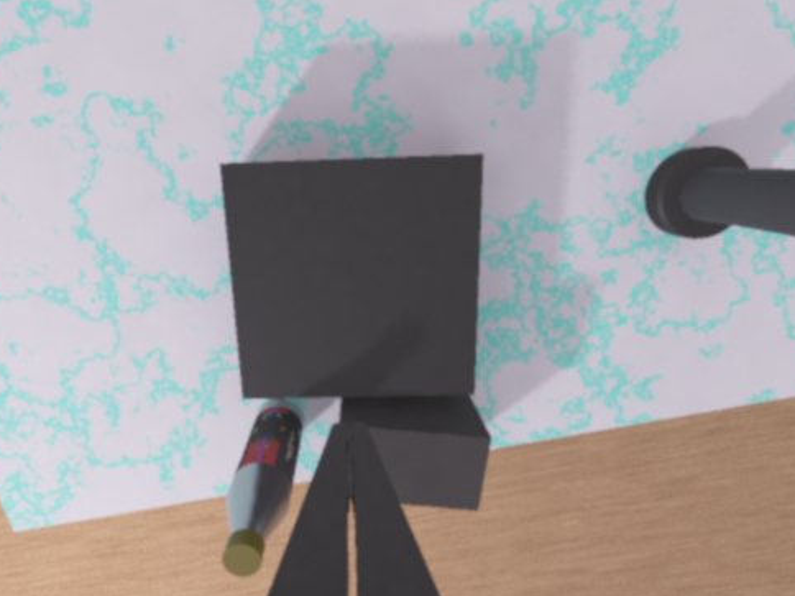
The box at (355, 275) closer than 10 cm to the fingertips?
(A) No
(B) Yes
(A)
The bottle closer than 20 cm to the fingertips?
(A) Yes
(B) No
(B)
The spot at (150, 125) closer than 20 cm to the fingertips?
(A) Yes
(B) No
(B)
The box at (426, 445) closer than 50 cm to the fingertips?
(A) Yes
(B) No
(A)
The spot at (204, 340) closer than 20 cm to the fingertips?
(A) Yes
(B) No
(B)
